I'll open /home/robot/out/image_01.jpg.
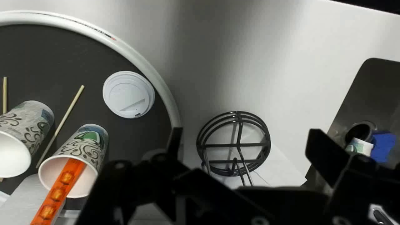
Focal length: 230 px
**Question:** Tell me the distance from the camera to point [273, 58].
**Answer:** Approx. 47.7 cm

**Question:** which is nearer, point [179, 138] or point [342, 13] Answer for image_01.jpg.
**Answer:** Point [179, 138]

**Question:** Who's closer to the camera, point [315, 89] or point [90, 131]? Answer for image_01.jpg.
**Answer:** Point [90, 131]

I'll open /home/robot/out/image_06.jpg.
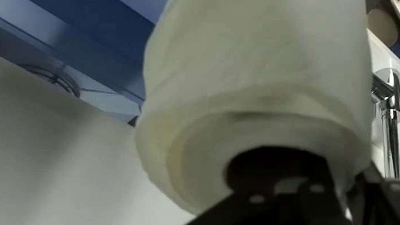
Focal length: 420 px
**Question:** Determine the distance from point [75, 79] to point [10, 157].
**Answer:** Approx. 41.3 cm

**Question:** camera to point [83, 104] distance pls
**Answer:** Approx. 57.3 cm

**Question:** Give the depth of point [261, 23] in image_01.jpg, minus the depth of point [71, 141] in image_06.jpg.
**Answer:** -9.6 cm

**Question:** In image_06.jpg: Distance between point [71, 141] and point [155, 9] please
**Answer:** Approx. 26.2 cm

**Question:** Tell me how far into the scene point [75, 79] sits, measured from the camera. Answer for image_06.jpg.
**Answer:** Approx. 88.8 cm

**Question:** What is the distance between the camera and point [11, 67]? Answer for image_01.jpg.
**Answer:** Approx. 41.1 cm

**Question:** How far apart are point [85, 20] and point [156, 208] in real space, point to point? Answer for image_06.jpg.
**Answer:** Approx. 35.9 cm

